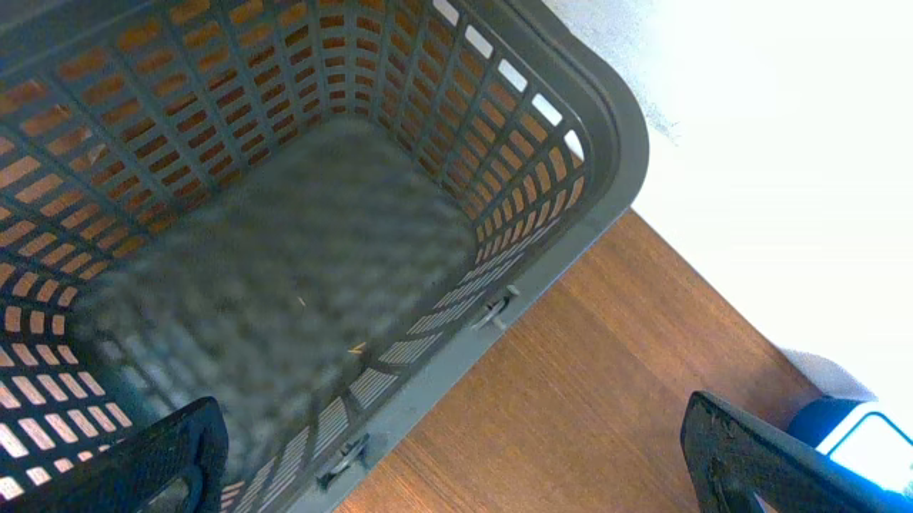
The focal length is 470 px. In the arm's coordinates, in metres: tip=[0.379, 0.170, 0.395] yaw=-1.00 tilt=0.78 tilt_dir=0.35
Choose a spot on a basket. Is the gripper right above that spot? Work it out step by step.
Basket: at (189, 106)
Spot straight below the gripper: (397, 408)
Offset right in the image ≈ -0.159 m
Offset up in the image ≈ 0.216 m
Image right, in the arm's axes = (cos(yaw), sin(yaw)) = (cos(-1.00), sin(-1.00)) = (0.540, -0.841)
Image up, in the arm's axes = (-sin(yaw), cos(yaw)) = (0.841, 0.540)
Move = offset right × image right + offset up × image up = -0.159 × (0.540, -0.841) + 0.216 × (0.841, 0.540) = (0.096, 0.250) m
New position = tip + move = (0.379, 0.170) + (0.096, 0.250) = (0.475, 0.420) m
Distance to move = √(0.096² + 0.250²) = 0.268 m
Lined up (within 0.02 m)? 0.268 ≥ 0.02, so no
